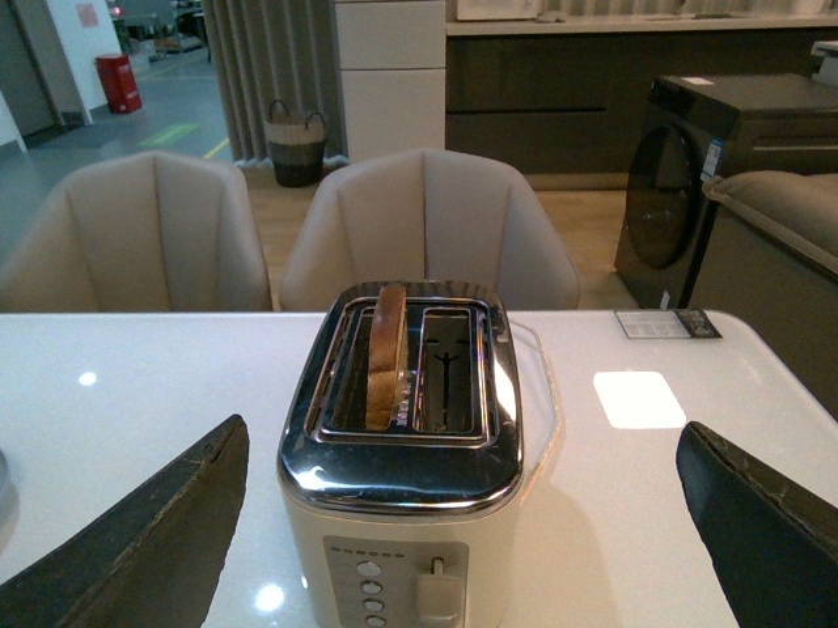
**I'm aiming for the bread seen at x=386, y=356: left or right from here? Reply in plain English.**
The side of the gripper that the bread seen at x=386, y=356 is on is the left.

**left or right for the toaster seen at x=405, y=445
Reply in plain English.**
The lateral correction needed for the toaster seen at x=405, y=445 is to the left.

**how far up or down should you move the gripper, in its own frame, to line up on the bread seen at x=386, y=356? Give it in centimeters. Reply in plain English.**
The up/down offset of the bread seen at x=386, y=356 from the tool axis, in the tool frame, is 13 cm down.

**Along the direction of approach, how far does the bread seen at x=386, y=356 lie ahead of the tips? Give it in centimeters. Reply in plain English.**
Depth-wise, along the approach, the bread seen at x=386, y=356 lies in front of the fingers by 21 cm.

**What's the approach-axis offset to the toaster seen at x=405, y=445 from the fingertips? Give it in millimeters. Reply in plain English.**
Projected onto the approach axis, the distance from the fingertips to the toaster seen at x=405, y=445 comes to 155 mm.

